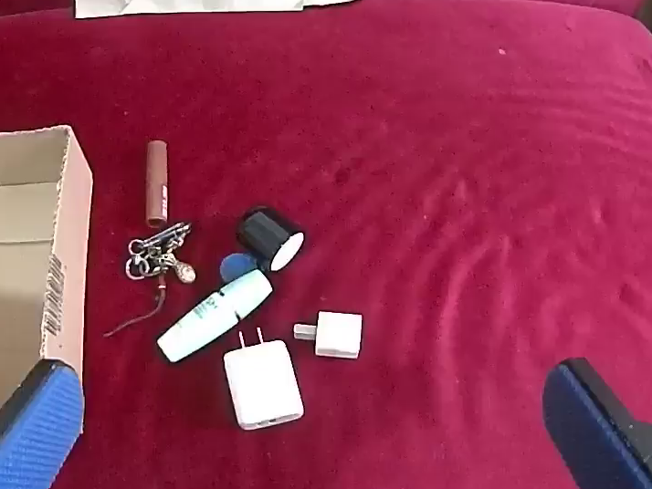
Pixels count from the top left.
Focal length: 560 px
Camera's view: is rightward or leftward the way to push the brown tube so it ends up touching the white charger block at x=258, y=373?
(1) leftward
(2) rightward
2
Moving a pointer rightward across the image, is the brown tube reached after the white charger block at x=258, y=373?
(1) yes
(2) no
2
